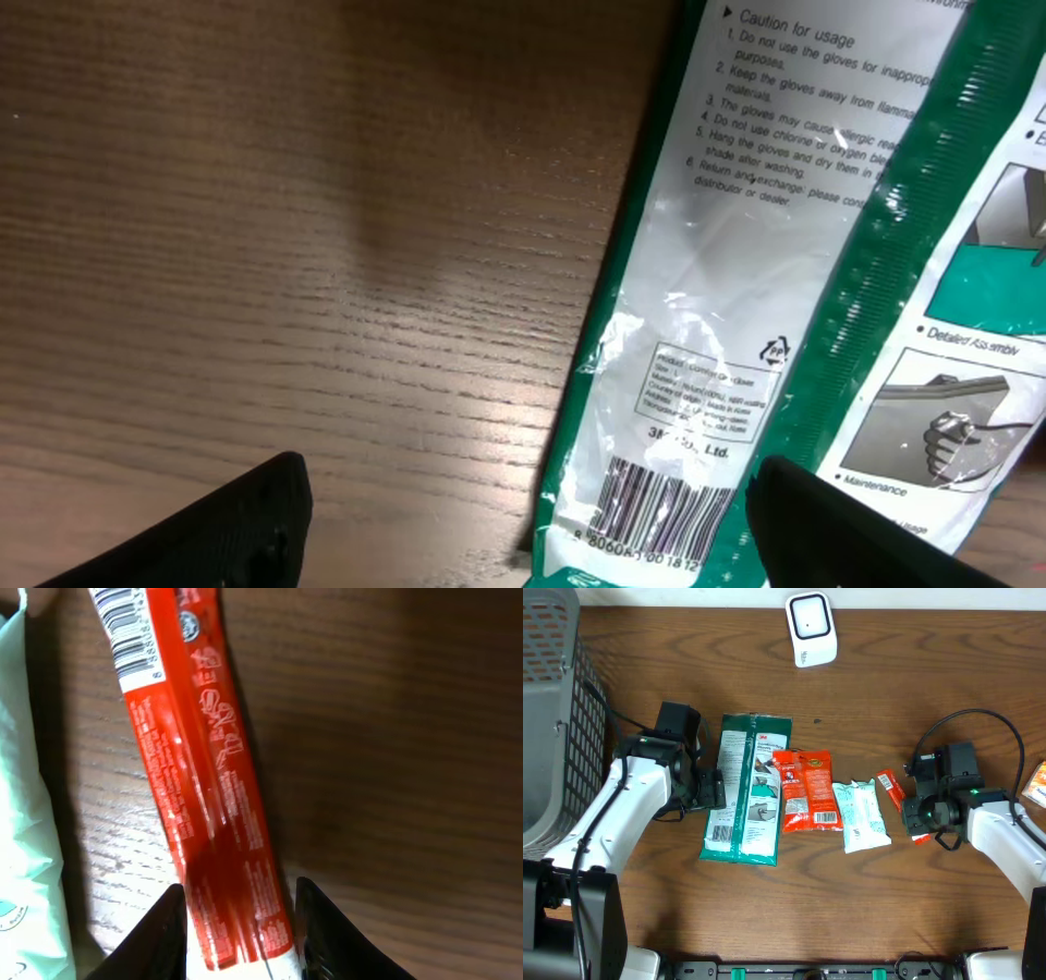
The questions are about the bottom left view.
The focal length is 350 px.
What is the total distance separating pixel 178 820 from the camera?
0.097 meters

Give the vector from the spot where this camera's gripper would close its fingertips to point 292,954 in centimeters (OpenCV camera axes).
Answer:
(1.7, 1.6, 1.2)

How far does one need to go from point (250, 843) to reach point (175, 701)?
0.044m

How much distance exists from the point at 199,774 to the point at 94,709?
1.54 inches

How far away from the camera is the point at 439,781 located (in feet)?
0.343

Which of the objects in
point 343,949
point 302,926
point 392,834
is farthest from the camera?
point 392,834

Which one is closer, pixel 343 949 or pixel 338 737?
pixel 343 949

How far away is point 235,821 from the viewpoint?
3.87 inches

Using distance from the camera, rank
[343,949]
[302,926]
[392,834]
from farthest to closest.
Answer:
[392,834] > [302,926] > [343,949]

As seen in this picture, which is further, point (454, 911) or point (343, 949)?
point (454, 911)

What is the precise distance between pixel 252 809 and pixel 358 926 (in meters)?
0.052

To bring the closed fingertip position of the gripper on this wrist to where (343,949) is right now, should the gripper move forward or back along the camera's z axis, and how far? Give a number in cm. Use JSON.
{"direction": "back", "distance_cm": 3.3}

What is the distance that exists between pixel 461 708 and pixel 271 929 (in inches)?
3.22

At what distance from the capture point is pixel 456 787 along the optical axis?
10.5 cm

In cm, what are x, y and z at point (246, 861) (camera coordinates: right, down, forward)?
(-0.4, 2.2, 10.0)

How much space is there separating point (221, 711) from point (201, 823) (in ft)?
0.103

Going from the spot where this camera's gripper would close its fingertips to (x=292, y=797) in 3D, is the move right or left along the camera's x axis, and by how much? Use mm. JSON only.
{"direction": "right", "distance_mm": 17}

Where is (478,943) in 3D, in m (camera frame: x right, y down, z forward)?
(0.066, 0.049, 0.113)

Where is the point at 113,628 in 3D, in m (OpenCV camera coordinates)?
(-0.039, -0.041, 0.090)

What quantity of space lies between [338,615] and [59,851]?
0.106 meters

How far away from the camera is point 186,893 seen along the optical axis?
0.100 metres

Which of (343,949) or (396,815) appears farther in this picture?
(396,815)

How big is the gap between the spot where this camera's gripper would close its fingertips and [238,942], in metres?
0.015

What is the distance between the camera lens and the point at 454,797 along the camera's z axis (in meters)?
0.105

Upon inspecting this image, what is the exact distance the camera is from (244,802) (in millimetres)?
98

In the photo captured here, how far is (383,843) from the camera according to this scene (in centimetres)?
10.8

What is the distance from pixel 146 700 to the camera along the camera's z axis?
9.2 cm
